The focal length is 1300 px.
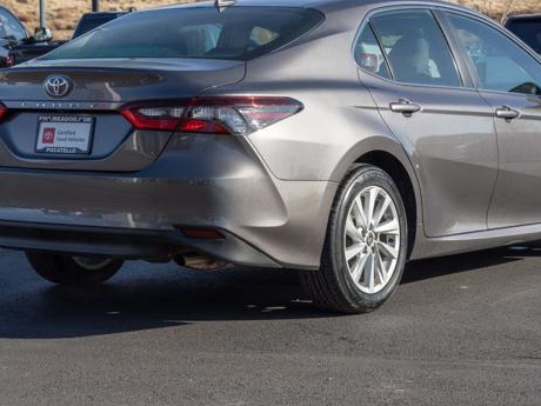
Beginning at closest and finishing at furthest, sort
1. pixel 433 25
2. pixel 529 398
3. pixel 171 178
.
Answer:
pixel 529 398, pixel 171 178, pixel 433 25

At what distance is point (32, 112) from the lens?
20.7 feet

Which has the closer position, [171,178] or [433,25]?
[171,178]

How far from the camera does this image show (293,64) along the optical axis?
6.38 meters

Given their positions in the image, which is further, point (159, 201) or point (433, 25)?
point (433, 25)

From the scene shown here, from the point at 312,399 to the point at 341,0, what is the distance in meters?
2.79

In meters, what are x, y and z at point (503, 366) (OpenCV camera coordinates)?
(0.99, 0.69, 5.53)

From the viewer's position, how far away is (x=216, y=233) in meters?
5.95

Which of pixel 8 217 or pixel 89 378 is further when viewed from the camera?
pixel 8 217

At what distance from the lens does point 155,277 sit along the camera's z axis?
26.0 feet

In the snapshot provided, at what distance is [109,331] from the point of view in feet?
20.8

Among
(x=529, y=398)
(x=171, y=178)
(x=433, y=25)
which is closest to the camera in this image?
(x=529, y=398)

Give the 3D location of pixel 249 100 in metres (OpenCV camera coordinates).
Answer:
(-0.09, -0.47, 6.00)

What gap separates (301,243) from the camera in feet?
20.2

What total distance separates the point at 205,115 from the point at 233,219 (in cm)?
49

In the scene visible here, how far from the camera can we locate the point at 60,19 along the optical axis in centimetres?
7594

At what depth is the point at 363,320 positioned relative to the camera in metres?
6.50

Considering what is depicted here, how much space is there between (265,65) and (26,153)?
1.23 m

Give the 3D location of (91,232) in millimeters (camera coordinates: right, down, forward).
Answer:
(-834, 137, 6088)

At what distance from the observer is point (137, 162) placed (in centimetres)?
599

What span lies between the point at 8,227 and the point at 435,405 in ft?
8.11

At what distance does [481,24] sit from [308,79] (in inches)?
75.8

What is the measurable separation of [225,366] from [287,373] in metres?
0.30
